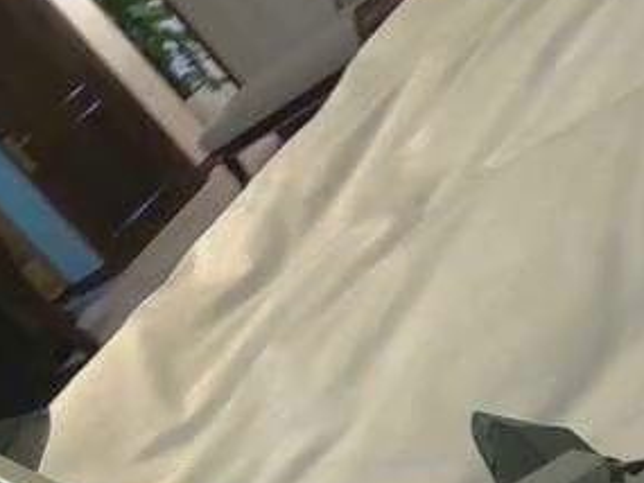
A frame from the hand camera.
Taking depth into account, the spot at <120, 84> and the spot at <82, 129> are 0.40 meters apart.
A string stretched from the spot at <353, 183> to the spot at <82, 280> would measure 4.64 meters.
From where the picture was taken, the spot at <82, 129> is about 4.98 meters away.
